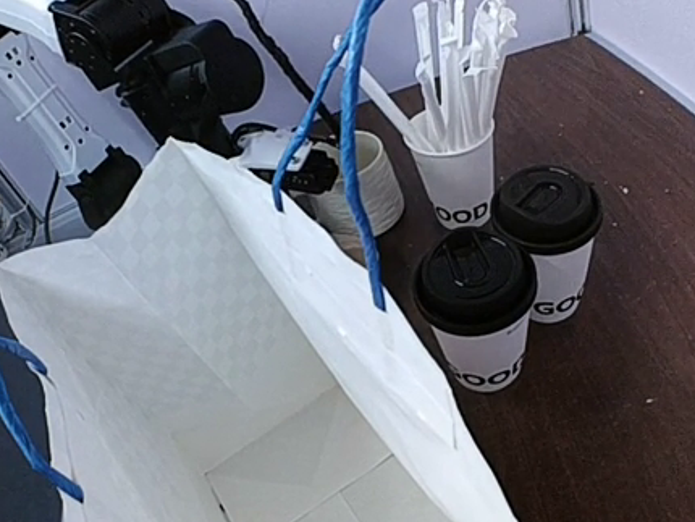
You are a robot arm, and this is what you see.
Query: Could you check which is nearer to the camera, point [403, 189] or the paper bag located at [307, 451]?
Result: The closer one is the paper bag located at [307, 451].
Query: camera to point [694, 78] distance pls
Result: It's 61.6 centimetres away.
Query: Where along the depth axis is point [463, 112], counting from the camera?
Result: Depth: 44.7 centimetres.
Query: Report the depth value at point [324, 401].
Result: Looks like 47.0 centimetres.
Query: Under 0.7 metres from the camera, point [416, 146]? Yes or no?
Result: yes
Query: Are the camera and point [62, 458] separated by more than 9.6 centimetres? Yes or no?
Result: yes
